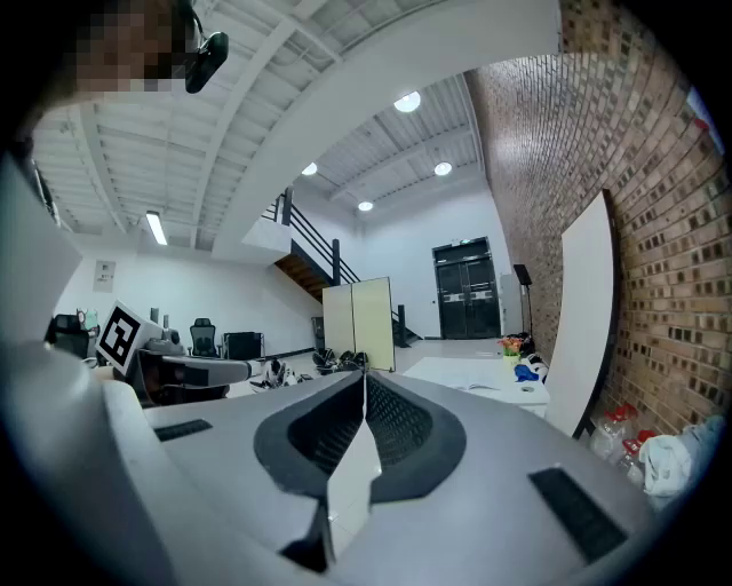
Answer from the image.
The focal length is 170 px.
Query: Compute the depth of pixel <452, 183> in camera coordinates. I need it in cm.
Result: I'd estimate 533.7 cm.
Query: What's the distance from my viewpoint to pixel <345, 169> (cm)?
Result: That's 526.1 cm.
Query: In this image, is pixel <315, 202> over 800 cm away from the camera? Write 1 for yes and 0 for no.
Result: 0
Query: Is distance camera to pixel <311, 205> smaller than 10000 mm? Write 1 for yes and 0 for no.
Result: 1
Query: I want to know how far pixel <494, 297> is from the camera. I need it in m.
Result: Maybe 4.655 m.
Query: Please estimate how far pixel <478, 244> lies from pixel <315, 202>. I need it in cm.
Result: I get 580.6 cm.
